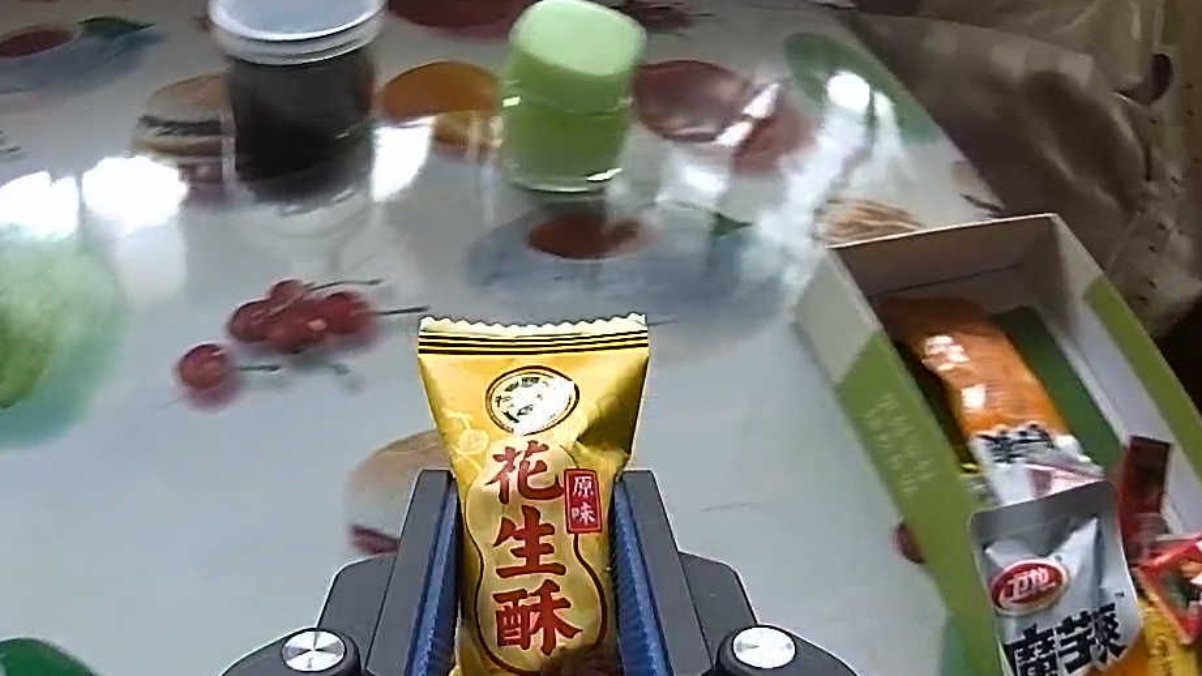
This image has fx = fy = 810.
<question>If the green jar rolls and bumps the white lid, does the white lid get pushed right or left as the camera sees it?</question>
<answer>Left.</answer>
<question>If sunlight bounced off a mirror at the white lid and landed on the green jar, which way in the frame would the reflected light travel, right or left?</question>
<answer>Right.</answer>
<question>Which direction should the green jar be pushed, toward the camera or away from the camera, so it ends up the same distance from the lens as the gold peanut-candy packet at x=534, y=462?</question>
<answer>Toward the camera.</answer>
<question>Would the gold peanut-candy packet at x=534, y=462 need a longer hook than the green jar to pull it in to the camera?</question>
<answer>No.</answer>
